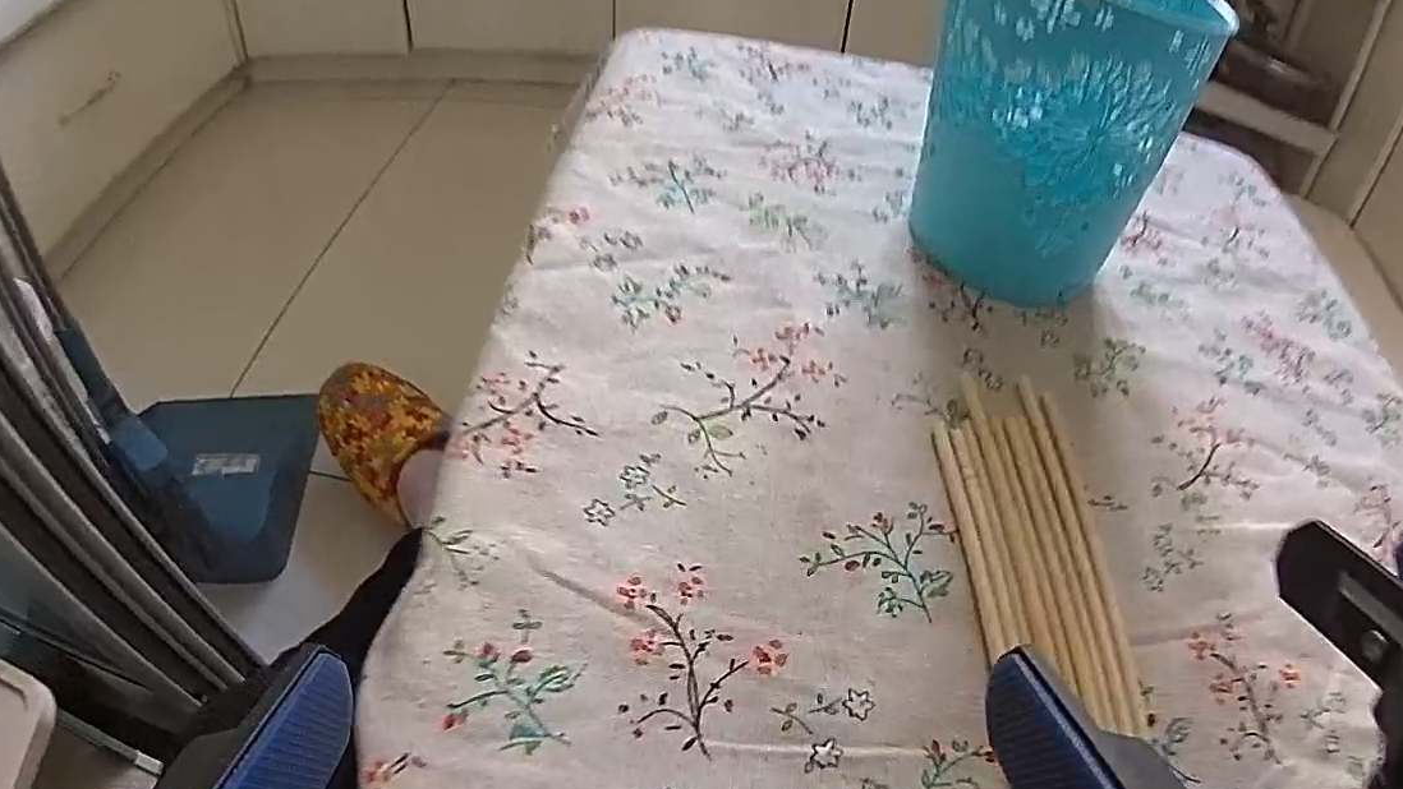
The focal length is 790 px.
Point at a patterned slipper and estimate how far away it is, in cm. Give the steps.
Pixel: (380, 416)
Opposite edges: (347, 475), (416, 385)
Span in the image = sqrt((416 - 347)^2 + (475 - 385)^2) = 113 px
Physical span: about 10.2 cm
Distance = focal length * physical span / span in the image = 790 * 10.2 / 113 = 71.3 cm
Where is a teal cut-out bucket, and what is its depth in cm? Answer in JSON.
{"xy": [1075, 54], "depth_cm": 23.2}
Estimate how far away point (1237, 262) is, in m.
0.375
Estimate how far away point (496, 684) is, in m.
0.211
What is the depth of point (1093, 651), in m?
0.222
